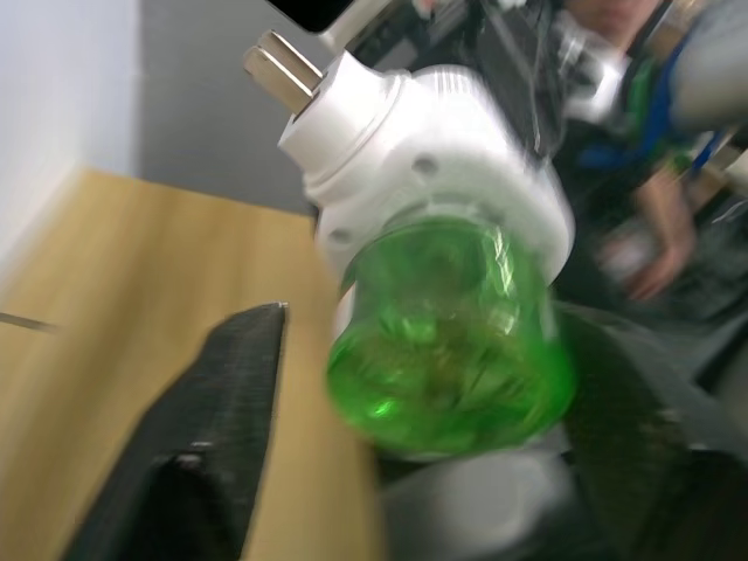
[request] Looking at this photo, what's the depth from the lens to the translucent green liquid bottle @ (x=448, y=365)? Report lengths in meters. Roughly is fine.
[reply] The camera is 0.07m from the translucent green liquid bottle @ (x=448, y=365).
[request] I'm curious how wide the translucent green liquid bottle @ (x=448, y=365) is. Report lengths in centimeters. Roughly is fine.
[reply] Somewhere near 4cm.
